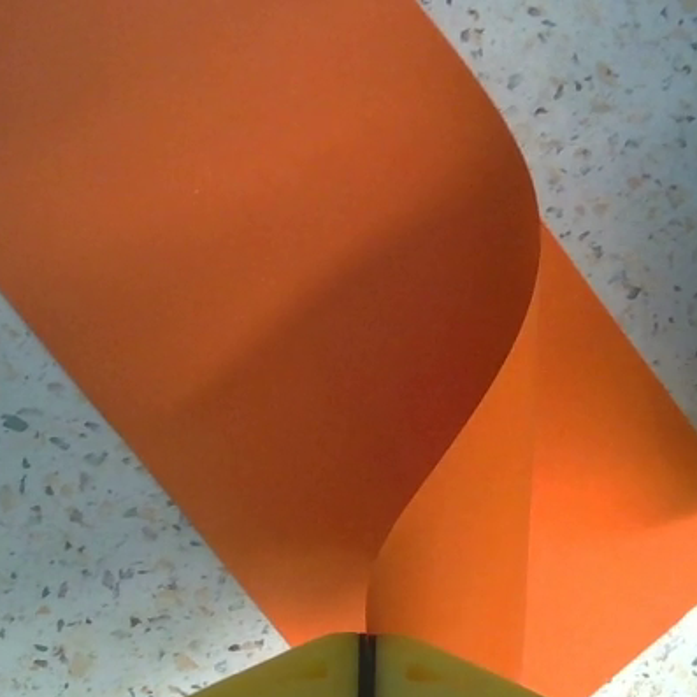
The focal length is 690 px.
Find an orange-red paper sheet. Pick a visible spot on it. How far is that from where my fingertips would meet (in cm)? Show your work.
Where the fingertips would meet: pixel (369, 671), depth ≈ 9.3 cm
Orange-red paper sheet: pixel (257, 215), depth ≈ 13.6 cm
Ahead = object depth - fingertip depth = 13.6 - 9.3 = 4.3 cm
Right of the fingertips ≈ -2.2 cm
Down from the fingertips ≈ -7.5 cm
Total distance = √(ahead² + right² + down²) = √(4.3² + (-2.2)² + (-7.5)²) = 8.9 cm
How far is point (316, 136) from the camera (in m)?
0.137
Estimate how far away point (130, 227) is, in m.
0.134
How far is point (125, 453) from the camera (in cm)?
13.6
